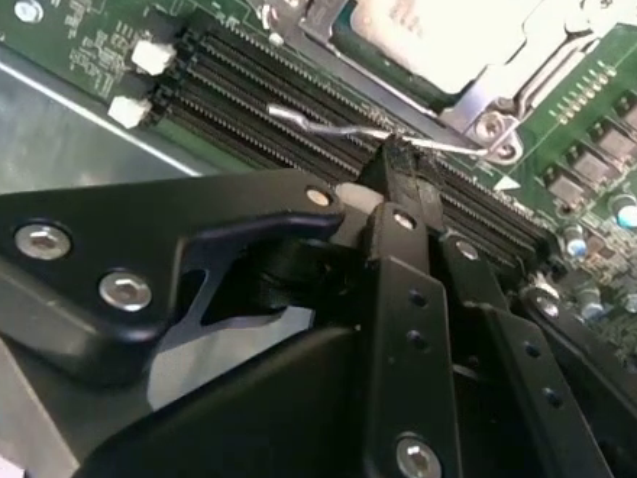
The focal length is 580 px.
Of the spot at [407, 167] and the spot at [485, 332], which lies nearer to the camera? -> the spot at [485, 332]
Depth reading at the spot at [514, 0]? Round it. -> 14 centimetres
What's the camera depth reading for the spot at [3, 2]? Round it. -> 17 centimetres
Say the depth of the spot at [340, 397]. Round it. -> 8 centimetres
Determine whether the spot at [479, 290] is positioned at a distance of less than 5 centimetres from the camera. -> nope
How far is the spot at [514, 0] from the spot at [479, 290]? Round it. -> 8 centimetres
